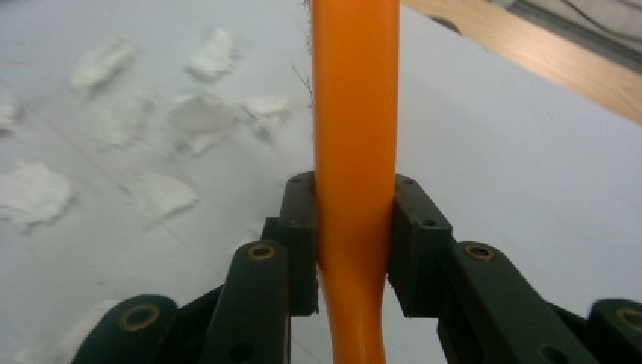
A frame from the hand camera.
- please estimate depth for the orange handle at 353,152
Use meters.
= 0.086
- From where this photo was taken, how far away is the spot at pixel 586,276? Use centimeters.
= 21.5
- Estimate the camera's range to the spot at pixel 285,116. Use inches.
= 10.1
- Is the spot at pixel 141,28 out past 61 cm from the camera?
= No
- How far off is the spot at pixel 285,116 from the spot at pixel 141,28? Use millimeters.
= 161
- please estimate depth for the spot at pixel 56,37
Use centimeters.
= 28.1
